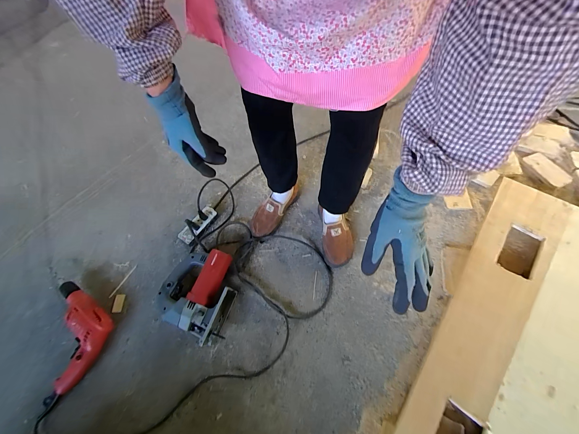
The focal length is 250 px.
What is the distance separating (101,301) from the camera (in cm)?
70.9

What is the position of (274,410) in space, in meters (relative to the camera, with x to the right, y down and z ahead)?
(-0.035, 0.465, 0.606)

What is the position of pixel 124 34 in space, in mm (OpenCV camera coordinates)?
(-187, -207, 286)

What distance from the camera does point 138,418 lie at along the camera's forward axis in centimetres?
61.1

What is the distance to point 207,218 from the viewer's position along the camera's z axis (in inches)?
32.87

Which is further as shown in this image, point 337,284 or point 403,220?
point 337,284

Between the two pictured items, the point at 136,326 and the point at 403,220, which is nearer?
the point at 403,220

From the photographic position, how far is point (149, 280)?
2.522 feet

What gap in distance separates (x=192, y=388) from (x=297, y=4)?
2.733ft

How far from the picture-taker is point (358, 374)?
0.629 m

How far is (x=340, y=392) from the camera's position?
0.614 metres

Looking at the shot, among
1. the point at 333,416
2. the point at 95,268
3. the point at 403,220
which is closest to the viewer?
the point at 403,220

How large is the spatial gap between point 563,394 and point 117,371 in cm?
102.1

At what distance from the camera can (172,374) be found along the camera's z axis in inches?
25.78

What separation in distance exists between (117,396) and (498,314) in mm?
952

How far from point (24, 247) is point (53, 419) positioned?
52.9cm

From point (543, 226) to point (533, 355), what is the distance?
1.123 ft

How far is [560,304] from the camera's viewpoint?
0.600 metres

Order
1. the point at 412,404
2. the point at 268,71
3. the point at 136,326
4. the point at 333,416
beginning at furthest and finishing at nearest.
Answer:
the point at 136,326, the point at 333,416, the point at 412,404, the point at 268,71

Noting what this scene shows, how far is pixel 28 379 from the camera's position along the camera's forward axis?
2.034 feet

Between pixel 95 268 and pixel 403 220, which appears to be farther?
pixel 95 268

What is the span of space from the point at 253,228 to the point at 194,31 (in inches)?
20.35

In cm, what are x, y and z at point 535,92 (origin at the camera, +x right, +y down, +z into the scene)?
(18.9, -9.6, 19.3)
